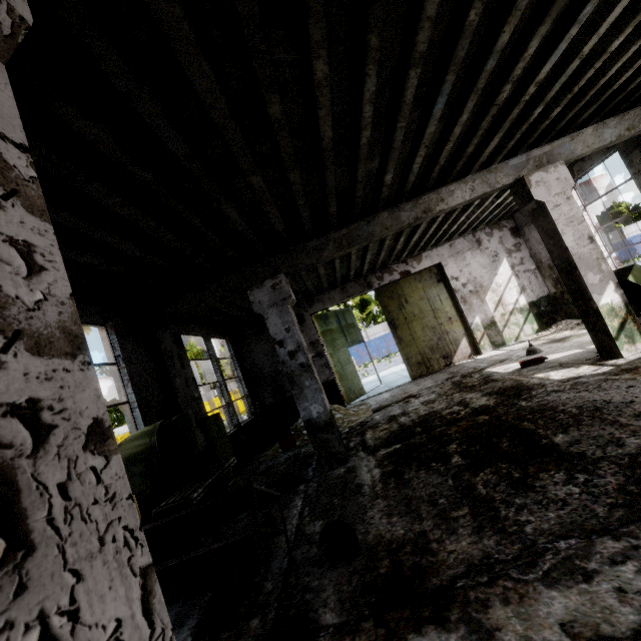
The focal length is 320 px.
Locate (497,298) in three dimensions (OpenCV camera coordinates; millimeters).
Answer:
(6770, -825, 12273)

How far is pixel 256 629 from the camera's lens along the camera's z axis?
112 inches

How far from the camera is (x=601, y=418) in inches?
162

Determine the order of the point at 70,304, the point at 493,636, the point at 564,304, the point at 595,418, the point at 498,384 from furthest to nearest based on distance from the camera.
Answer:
the point at 564,304 → the point at 498,384 → the point at 595,418 → the point at 493,636 → the point at 70,304

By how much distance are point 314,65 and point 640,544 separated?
456 cm

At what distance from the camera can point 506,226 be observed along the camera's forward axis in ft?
41.1

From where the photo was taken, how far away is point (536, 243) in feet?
38.7

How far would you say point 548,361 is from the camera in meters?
7.72

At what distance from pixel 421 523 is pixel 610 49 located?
21.9ft

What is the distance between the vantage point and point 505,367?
8805 mm

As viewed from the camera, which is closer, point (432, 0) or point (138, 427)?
point (432, 0)

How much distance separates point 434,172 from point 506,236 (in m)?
8.19

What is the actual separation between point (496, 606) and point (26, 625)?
9.03 feet

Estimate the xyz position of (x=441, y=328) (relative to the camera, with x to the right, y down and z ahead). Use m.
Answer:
(4.75, 0.30, 12.61)

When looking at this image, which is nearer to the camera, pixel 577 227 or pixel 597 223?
pixel 577 227

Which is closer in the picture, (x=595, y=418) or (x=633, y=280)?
(x=595, y=418)

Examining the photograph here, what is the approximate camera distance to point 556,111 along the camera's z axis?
5.58m

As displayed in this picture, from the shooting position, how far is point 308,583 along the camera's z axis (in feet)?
10.4

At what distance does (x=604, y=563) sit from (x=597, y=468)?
130 cm

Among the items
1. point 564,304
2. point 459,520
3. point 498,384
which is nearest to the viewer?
point 459,520

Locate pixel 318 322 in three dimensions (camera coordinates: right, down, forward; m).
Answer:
(-0.06, 0.06, 13.22)

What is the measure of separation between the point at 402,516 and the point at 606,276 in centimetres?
596

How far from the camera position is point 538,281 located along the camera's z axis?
40.1 feet
